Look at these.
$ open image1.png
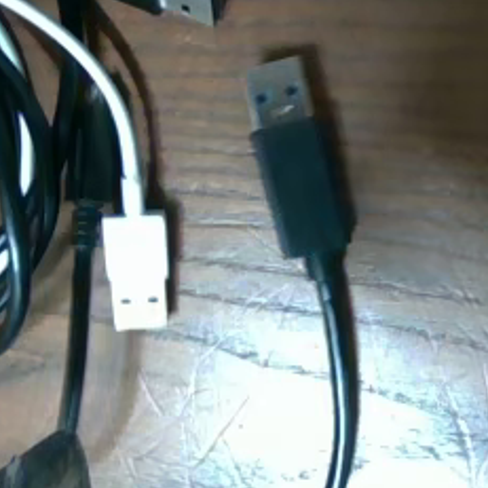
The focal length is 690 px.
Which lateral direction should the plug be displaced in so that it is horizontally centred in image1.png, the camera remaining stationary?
Right

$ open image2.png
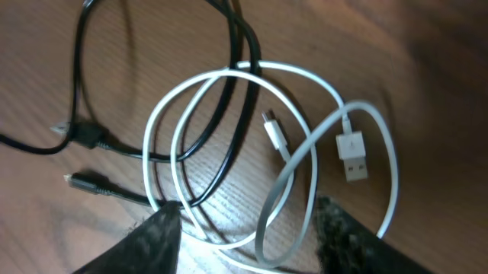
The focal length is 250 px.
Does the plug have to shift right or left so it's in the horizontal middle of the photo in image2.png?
Left

